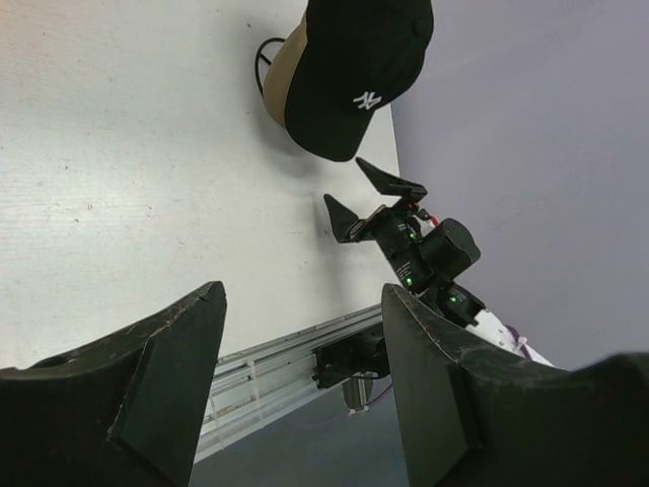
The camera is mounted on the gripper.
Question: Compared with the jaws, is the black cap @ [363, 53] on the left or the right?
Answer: Confirmed: right.

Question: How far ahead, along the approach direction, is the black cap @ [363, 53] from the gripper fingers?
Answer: I'd say 16.3 in.

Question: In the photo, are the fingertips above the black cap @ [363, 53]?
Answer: No.

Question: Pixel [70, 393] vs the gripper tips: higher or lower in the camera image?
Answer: Pixel [70, 393] is lower in the camera image.

